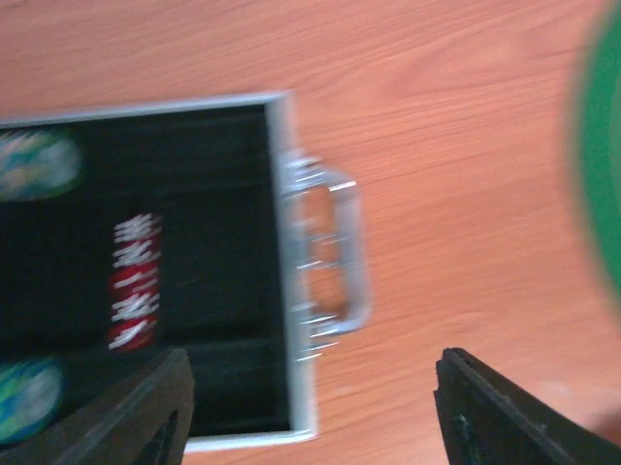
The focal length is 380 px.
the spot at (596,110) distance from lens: 25.6 cm
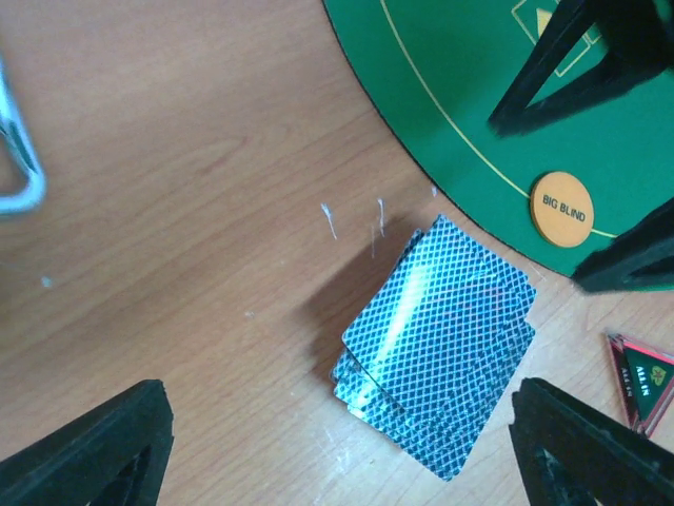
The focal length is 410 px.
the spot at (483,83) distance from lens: 25.6 cm
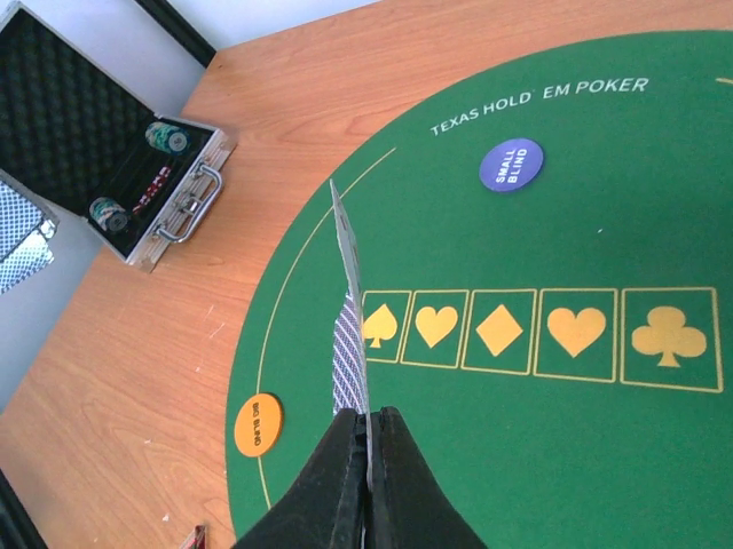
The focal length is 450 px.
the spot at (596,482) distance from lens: 22.3 cm
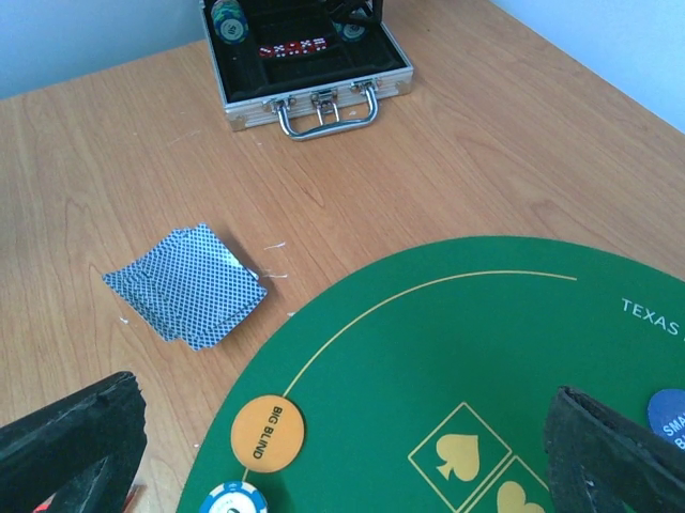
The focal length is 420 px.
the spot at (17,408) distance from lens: 29.5 cm
